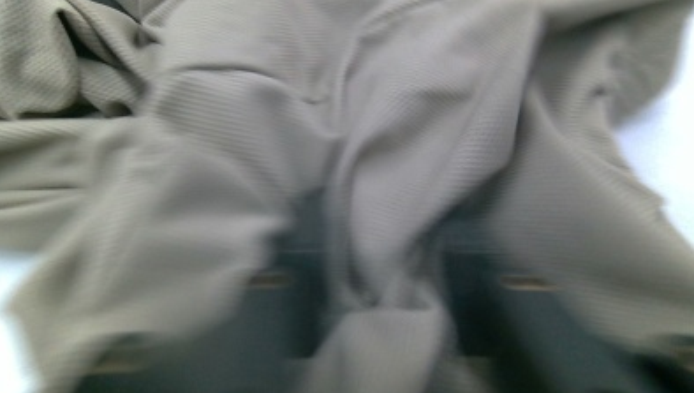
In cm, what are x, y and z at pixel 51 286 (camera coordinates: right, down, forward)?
(-8.1, 2.5, 10.2)

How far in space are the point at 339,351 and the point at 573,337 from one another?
0.048 meters

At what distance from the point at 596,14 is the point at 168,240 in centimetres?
18.0

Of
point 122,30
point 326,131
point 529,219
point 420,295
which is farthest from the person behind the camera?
point 122,30

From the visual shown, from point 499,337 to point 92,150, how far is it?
148 mm

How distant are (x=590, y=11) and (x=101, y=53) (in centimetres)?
20.0

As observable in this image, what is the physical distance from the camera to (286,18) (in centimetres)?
16.8

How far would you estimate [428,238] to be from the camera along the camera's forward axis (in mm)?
95

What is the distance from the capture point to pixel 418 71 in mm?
140

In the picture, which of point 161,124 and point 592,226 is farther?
point 161,124

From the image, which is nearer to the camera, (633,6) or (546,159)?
(546,159)

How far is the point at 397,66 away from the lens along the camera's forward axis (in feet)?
0.491

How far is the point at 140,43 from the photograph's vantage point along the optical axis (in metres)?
0.164

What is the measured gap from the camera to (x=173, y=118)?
0.428 ft

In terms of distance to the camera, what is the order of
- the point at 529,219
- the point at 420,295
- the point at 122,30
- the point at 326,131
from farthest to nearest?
the point at 122,30 > the point at 326,131 > the point at 529,219 > the point at 420,295

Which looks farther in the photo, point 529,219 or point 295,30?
point 295,30

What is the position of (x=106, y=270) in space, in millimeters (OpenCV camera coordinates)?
(-60, 19, 94)

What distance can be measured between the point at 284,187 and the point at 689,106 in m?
0.143

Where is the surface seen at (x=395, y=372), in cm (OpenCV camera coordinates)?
(1.1, 3.9, 8.4)

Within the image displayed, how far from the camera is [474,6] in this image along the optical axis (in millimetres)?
159

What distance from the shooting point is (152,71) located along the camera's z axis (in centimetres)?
15.2

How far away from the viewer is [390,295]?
0.093m
